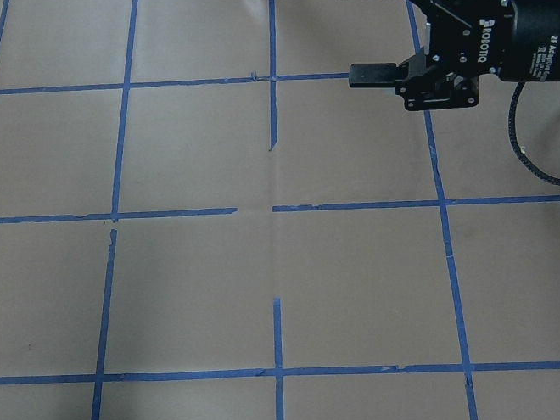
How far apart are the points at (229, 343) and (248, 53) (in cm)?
49.2
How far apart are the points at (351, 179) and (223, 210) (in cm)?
20.0
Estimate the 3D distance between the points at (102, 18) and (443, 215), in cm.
67.9
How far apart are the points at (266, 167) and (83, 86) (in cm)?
34.7
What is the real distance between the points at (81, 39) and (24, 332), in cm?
52.0
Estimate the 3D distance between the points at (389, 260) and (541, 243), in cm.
21.6
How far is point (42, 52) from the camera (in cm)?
103.5
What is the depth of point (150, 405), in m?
0.775
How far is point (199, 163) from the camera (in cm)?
92.0
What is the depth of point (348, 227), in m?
0.865
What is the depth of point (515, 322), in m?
0.797
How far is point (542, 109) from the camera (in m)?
0.936
